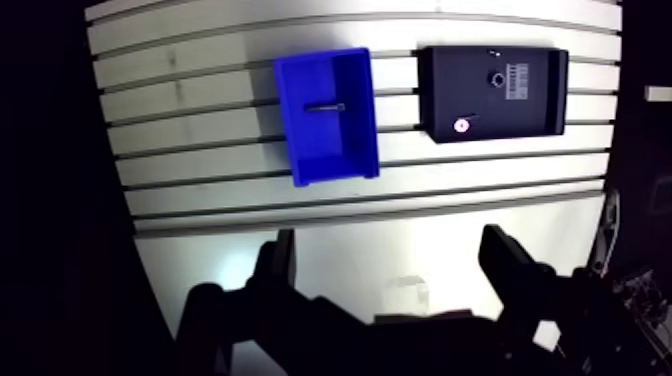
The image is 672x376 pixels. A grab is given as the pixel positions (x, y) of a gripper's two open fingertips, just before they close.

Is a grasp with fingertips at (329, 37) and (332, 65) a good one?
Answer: Yes

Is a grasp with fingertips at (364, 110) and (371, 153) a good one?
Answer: No

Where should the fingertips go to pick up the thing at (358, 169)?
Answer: [[269, 97], [300, 93]]

